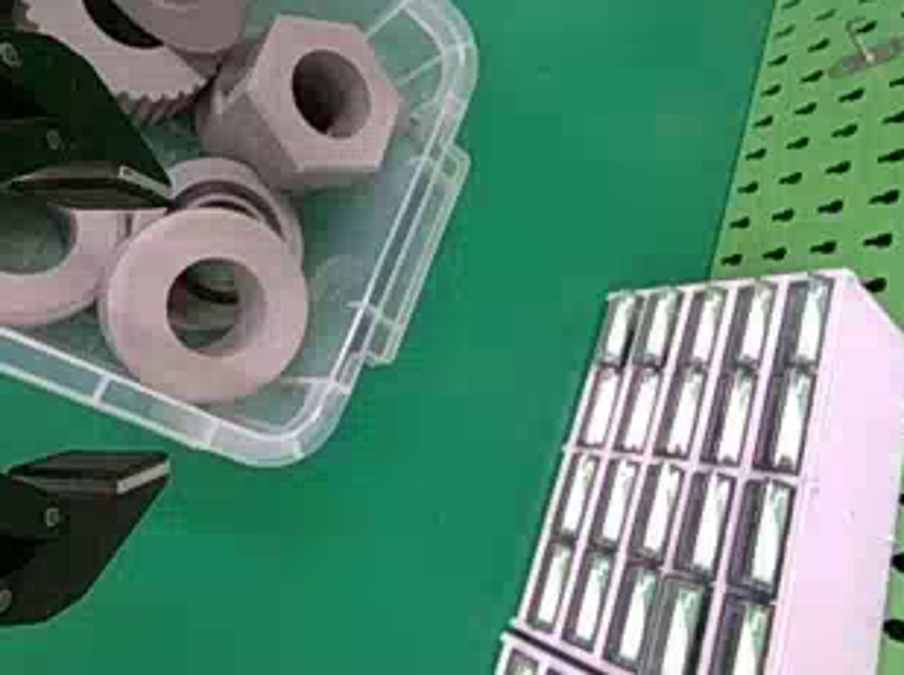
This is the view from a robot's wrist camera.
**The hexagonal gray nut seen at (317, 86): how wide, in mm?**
102

